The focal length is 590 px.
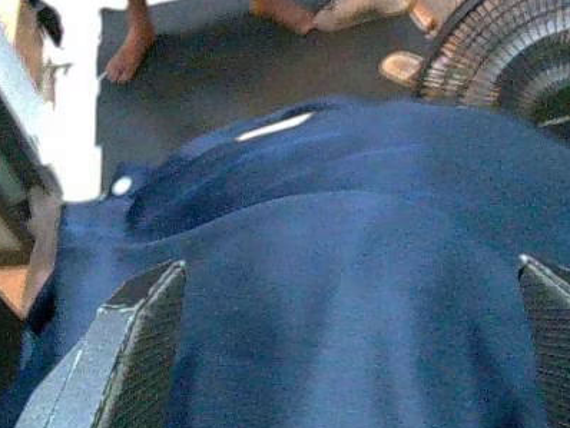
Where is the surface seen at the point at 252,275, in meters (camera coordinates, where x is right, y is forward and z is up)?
(-0.009, 0.155, -0.017)

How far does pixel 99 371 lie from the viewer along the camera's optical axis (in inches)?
3.13

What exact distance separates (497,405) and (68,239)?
0.152 meters

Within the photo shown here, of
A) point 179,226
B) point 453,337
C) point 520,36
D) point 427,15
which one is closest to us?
point 453,337

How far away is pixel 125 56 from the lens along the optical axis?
4.044 feet

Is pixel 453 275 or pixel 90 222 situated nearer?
pixel 453 275

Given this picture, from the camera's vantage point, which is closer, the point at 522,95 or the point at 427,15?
the point at 522,95

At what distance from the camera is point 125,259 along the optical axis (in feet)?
0.617

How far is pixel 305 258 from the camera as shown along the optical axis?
0.499ft

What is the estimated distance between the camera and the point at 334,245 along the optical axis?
151mm

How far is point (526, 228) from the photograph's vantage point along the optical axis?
174 millimetres

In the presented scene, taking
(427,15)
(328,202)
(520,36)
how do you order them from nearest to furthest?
(328,202) → (520,36) → (427,15)

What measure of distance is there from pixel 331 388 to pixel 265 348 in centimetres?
2.0

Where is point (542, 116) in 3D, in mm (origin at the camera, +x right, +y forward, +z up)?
(260, 588, 98)

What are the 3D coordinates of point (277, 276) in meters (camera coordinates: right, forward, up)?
(-0.002, 0.152, -0.016)

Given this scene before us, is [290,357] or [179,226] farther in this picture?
[179,226]

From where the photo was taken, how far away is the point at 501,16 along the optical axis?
545 millimetres

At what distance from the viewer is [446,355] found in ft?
0.425

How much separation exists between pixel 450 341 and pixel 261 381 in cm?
4.4

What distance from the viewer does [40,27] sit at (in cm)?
121.2

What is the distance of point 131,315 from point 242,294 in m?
0.064

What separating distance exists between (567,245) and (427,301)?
66mm

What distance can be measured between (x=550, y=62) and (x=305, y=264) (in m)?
0.512
